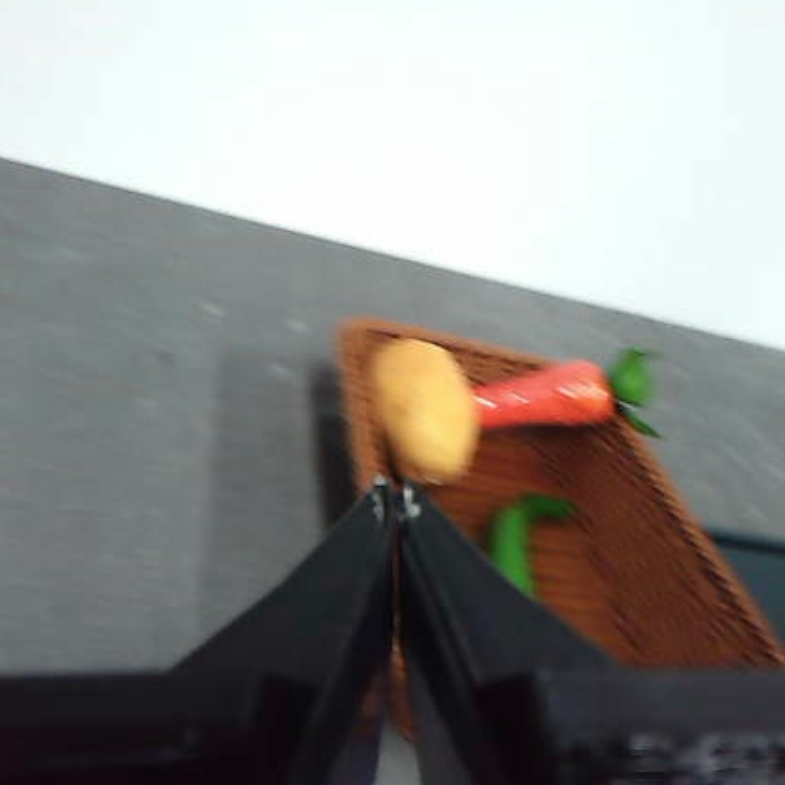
For the brown wicker basket seen at (x=631, y=572) to end up where the pepper seen at (x=512, y=523) is, the camera-frame move is 0.07 m left, 0.03 m up and 0.01 m back.
Given the location of the pepper seen at (x=512, y=523), the move that brings the potato seen at (x=428, y=417) there in camera terms is 0.04 m right, 0.06 m down and 0.00 m back.
